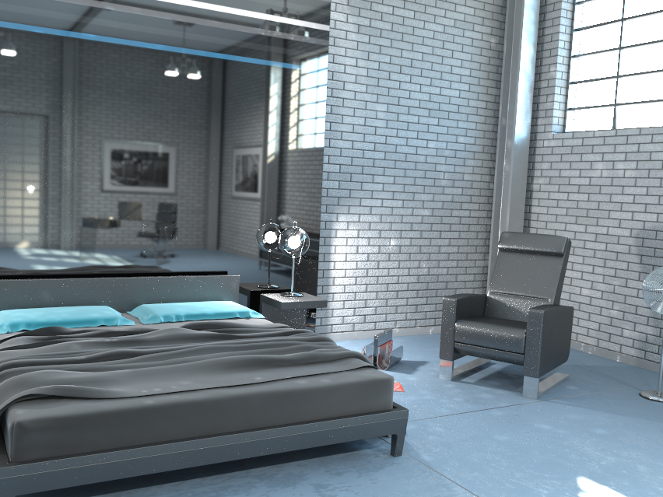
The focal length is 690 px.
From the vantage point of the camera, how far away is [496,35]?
6839 mm

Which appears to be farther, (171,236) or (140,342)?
(171,236)

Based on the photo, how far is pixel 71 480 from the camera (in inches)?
108

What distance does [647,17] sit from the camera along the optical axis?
5988mm

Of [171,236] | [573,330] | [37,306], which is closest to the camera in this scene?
[37,306]

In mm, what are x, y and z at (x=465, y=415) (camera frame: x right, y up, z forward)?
(839, -1046, 4308)

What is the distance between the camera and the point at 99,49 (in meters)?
4.87

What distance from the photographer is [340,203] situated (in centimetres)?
614

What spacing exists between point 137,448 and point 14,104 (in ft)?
9.35

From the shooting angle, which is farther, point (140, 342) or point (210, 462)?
point (140, 342)

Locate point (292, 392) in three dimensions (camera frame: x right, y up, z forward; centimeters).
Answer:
(-18, -68, 327)

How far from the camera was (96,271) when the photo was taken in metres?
5.00

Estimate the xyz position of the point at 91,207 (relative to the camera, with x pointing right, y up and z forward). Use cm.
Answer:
(-172, 30, 494)

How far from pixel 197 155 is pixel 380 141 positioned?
5.88ft

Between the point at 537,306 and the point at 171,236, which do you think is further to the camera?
the point at 171,236

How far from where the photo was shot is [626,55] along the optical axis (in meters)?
6.16

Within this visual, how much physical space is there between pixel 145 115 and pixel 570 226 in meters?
3.93

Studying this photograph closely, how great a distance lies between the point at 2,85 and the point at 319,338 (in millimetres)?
2705

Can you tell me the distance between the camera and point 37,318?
168 inches

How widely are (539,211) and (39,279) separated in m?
4.58

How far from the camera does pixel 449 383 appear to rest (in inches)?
198

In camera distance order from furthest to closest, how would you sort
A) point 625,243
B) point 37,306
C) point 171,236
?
point 625,243
point 171,236
point 37,306

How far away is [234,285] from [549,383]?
8.14 ft
